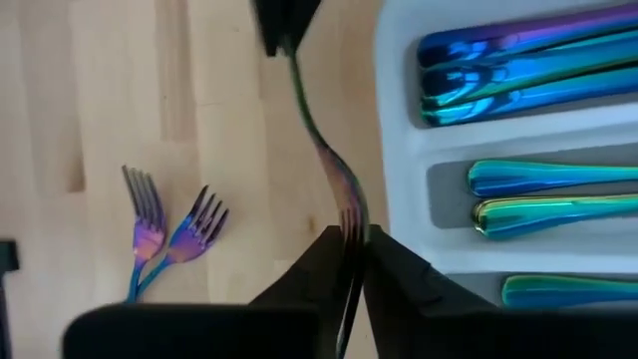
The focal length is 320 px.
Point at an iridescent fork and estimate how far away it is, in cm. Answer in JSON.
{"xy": [197, 230], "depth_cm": 20.2}
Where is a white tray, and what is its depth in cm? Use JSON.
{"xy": [592, 247], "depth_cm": 14.7}
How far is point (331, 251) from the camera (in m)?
0.083
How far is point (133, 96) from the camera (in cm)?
21.0
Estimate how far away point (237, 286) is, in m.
0.198
